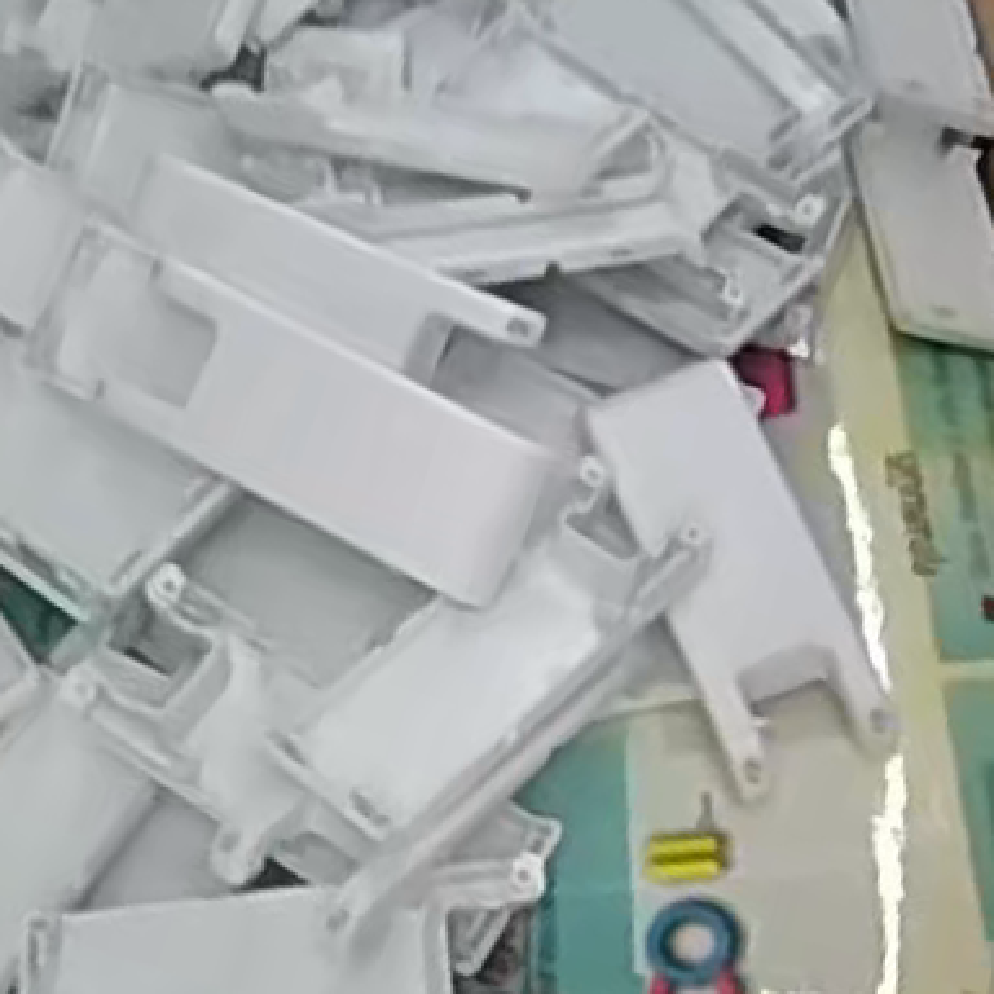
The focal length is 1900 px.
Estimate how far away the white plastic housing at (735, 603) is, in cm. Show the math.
Edge pixels: (710, 361), (871, 743)
Real span ≈ 9.5 cm
Apparent span = √((871 - 710)² + (743 - 361)²) = 415 px
Depth = focal length × real span / apparent span = 1900 × 9.5 / 415 = 43.5 cm
